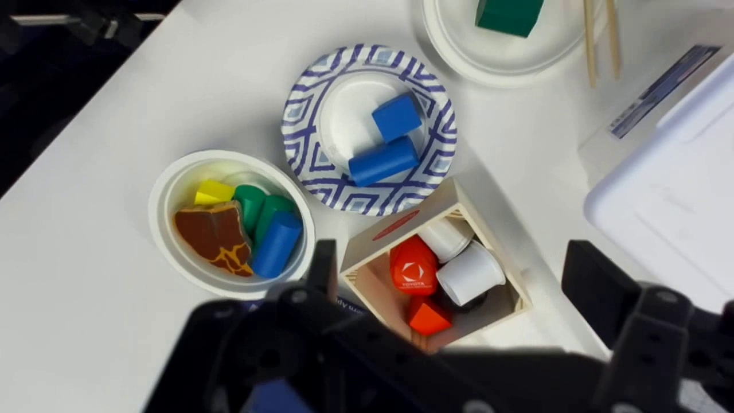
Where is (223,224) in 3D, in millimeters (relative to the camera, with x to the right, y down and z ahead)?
(-141, 16, 403)

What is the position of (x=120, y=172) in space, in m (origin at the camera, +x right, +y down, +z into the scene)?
(-0.261, -0.037, 0.439)

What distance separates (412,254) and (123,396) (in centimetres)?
48.2

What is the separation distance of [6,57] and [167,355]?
1.464 ft

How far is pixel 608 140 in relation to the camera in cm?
35.4

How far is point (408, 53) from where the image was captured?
0.365 meters

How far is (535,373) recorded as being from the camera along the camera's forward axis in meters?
0.090

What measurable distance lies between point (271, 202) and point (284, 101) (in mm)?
97

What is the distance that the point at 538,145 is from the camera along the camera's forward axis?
0.392 metres

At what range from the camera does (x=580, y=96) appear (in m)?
0.370

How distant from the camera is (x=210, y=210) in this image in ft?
1.301

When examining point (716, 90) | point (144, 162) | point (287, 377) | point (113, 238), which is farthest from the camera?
point (113, 238)

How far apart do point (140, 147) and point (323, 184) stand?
192 millimetres

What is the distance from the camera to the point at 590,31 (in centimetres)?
33.6

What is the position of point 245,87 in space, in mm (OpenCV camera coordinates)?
(-116, -112, 390)

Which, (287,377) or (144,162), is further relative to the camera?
(144,162)

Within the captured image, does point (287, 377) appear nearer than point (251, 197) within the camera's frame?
Yes

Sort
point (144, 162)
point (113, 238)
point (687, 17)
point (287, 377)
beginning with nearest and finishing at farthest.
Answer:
point (287, 377), point (687, 17), point (144, 162), point (113, 238)

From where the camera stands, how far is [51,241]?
0.484 meters

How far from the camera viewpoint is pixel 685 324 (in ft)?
0.339

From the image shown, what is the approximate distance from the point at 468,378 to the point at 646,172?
0.271 m

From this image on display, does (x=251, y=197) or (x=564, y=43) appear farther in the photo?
(x=251, y=197)

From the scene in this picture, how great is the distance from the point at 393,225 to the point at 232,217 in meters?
0.154
